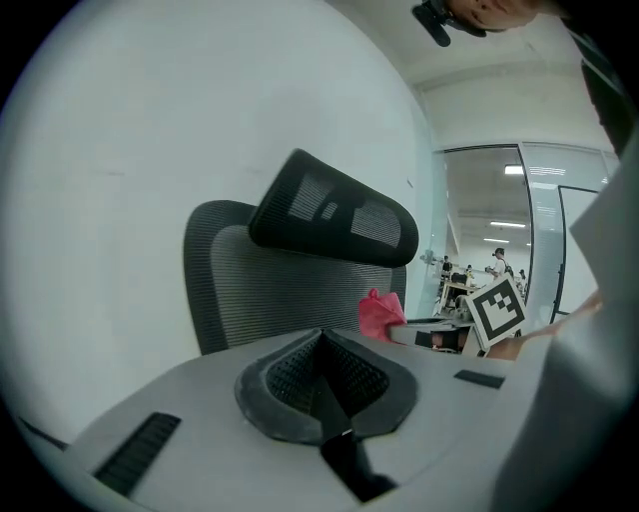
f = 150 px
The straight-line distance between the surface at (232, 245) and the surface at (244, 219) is 4.8 cm.
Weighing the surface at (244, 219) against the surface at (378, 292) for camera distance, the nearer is the surface at (244, 219).
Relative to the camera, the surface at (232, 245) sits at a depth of 21.0 cm.
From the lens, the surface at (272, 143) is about 28.4 cm away.
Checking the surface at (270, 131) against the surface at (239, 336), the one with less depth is the surface at (239, 336).
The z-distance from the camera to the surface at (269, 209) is 16.7 cm.
